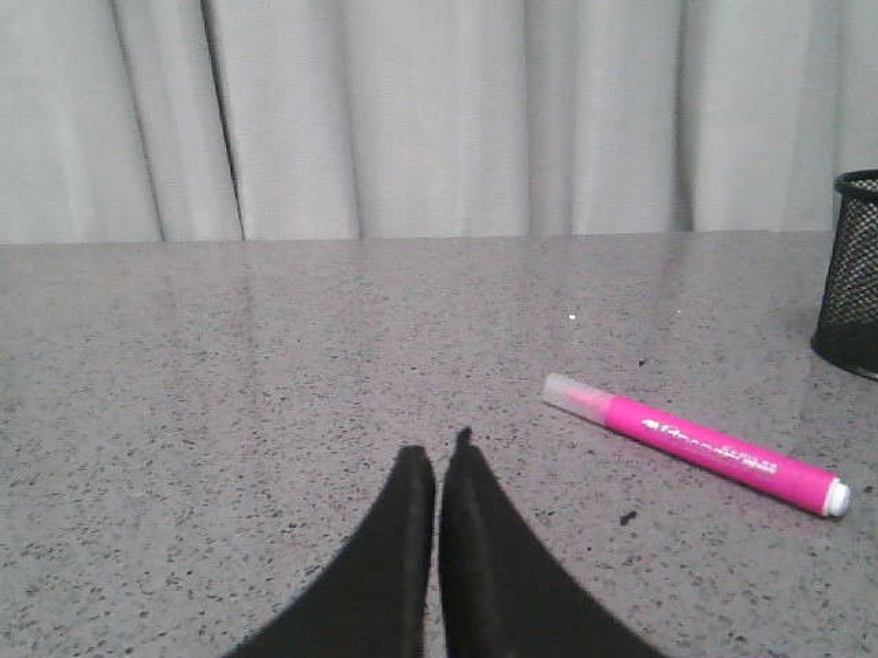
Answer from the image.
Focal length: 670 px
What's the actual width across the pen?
approximately 15 mm
